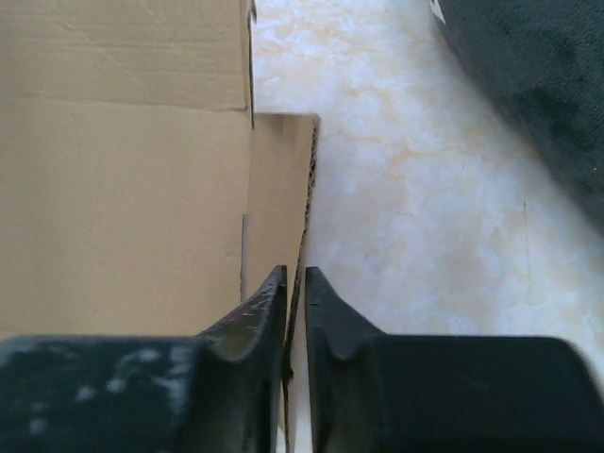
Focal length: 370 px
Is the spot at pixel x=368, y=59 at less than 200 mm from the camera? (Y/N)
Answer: N
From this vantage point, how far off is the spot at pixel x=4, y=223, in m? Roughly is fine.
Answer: 0.25 m
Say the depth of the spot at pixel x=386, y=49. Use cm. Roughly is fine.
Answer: 37 cm
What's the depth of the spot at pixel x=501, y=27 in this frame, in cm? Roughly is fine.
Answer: 23 cm
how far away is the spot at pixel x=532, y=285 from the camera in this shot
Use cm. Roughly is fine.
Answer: 28 cm
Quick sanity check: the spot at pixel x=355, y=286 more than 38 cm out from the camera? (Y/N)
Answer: N
